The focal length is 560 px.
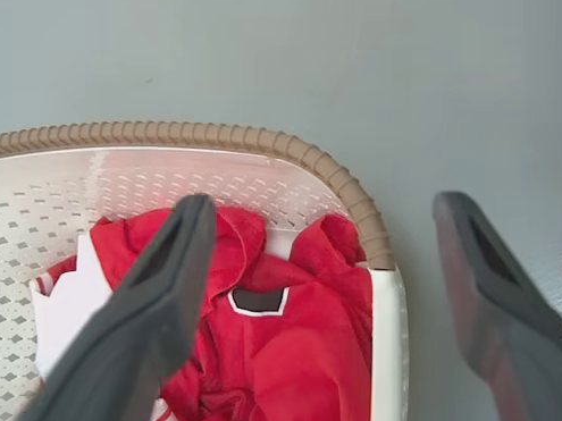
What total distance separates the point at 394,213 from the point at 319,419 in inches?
5.43

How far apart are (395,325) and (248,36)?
0.293m

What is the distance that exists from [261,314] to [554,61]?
232 millimetres

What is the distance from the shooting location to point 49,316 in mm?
371

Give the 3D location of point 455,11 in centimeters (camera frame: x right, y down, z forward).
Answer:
(11.8, -13.3, 35.9)

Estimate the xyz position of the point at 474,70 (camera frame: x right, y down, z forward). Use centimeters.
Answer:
(12.5, -9.0, 34.6)

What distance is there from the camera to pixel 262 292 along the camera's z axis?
0.299m

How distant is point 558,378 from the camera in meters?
0.069

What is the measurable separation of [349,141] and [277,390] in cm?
17.3

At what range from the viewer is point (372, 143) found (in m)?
0.363

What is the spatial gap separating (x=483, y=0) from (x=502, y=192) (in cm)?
13.2

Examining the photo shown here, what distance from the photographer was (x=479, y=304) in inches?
3.24

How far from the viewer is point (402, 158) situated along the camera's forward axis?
35.2 centimetres

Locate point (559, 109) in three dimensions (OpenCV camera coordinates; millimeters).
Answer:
(167, -60, 322)

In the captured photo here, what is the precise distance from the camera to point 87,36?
49.0 centimetres

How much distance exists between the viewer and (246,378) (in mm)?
291

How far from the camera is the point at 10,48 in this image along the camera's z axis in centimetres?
52.8

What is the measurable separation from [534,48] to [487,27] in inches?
1.30
